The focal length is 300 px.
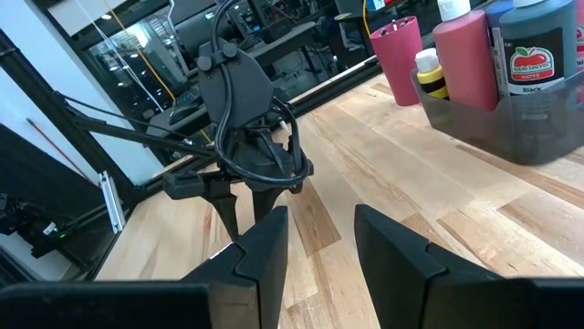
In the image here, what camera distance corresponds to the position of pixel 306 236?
357mm

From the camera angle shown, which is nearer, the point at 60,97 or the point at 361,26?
the point at 60,97

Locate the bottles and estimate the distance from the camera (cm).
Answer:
(474, 64), 30.6 cm

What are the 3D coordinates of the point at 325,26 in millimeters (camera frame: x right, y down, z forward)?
(301, -1626, 3422)

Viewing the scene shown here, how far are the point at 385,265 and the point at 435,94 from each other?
37.5 centimetres

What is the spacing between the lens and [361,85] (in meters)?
0.73

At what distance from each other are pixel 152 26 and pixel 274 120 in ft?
11.79

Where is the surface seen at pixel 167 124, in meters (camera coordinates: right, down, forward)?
(-0.512, -0.161, 1.145)

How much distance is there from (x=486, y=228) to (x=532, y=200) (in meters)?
0.05

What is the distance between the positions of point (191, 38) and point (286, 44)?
933mm

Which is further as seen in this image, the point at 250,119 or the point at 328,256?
the point at 328,256

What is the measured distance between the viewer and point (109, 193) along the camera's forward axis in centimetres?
68.1

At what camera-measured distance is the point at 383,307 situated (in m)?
0.08

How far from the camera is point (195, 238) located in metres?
0.47

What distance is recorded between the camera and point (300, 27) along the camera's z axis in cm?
122.0

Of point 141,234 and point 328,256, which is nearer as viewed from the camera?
point 328,256

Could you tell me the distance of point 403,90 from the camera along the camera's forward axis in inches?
20.05

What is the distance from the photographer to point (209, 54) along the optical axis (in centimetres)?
26.7
